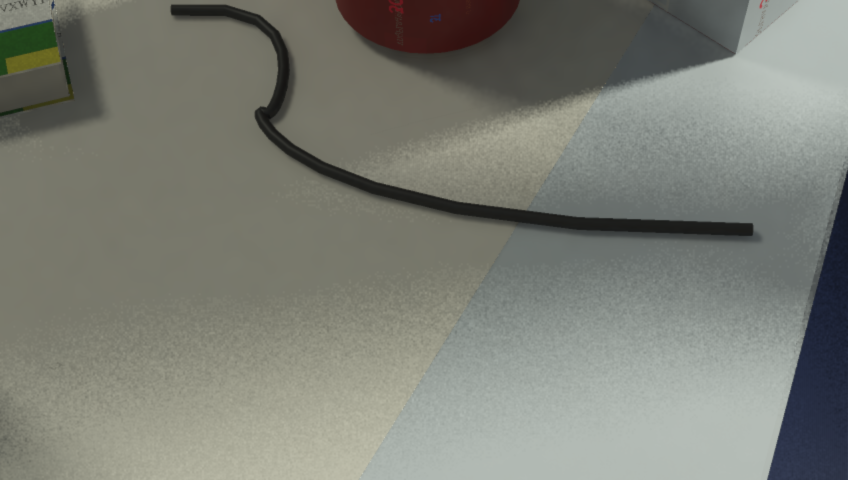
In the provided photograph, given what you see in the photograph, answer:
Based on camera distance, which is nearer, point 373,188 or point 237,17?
point 373,188

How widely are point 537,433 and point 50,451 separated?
14.9 cm

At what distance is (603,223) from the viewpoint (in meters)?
0.424

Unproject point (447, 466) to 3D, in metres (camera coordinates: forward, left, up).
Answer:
(0.378, -0.007, -0.068)

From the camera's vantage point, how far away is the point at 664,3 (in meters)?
0.486

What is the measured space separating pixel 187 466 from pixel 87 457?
0.102 ft

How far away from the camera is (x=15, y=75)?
453 mm

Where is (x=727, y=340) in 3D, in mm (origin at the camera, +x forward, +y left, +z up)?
(402, -97, -32)

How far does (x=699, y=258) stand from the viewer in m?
0.421

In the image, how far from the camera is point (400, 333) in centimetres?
40.6

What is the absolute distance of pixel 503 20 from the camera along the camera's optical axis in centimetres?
47.5

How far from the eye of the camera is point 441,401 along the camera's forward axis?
0.391 meters

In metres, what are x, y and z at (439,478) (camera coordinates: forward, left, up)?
(0.376, -0.005, -0.072)

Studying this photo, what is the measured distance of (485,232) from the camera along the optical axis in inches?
16.87

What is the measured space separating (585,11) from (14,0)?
21.8 centimetres

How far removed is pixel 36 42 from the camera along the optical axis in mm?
458

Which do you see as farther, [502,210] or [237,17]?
[237,17]

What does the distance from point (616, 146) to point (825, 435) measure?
0.710 meters

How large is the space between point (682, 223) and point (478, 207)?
6.9 centimetres

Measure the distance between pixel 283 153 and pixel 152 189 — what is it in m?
0.048

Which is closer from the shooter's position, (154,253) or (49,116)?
(154,253)
